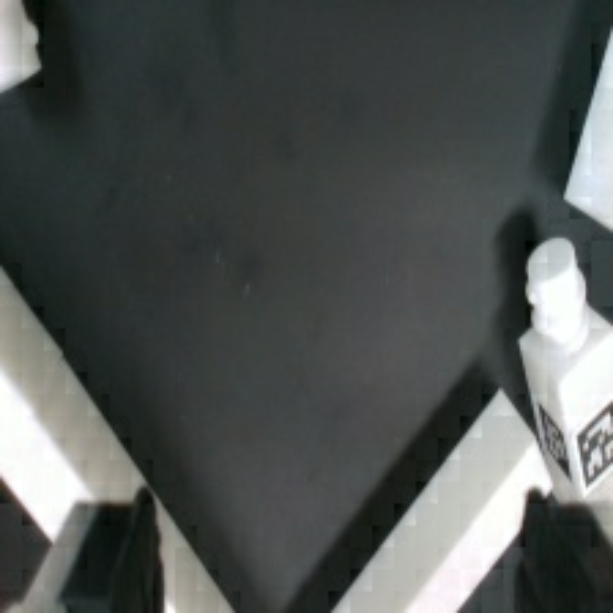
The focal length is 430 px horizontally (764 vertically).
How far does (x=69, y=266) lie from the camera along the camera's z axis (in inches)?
7.23

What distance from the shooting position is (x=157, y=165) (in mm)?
182

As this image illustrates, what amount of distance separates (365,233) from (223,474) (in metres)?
0.097

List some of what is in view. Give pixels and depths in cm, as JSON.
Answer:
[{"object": "leg", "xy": [567, 370], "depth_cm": 20.1}]

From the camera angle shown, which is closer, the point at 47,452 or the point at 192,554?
the point at 47,452

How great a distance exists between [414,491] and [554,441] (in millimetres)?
72

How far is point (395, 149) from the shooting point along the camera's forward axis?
0.197 m

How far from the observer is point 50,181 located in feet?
0.577

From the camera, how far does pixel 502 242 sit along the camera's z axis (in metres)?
0.214

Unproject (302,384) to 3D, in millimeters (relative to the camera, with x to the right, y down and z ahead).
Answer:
(-4, 23, 213)

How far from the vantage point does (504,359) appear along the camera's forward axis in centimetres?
22.8

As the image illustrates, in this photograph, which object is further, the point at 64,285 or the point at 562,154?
the point at 562,154

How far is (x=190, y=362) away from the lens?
0.201 m

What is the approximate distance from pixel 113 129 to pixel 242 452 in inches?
3.98

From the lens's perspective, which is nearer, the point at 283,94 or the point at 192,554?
the point at 283,94

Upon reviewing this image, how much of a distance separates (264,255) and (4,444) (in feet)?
0.357

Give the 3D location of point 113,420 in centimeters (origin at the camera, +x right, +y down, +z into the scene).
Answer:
(-9.1, 3.1, 20.0)

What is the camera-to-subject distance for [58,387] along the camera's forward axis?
175 mm
